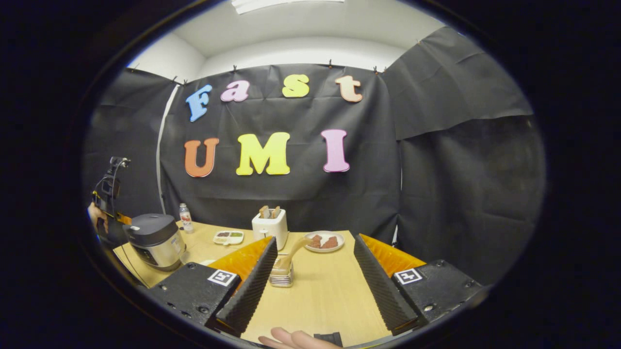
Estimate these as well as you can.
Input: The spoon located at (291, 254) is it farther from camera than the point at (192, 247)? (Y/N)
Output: N
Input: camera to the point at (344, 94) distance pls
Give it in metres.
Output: 0.961 meters
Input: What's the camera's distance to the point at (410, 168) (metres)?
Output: 0.850 meters
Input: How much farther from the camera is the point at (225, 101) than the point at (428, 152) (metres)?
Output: 0.217 meters
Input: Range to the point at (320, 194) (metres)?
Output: 0.949 meters
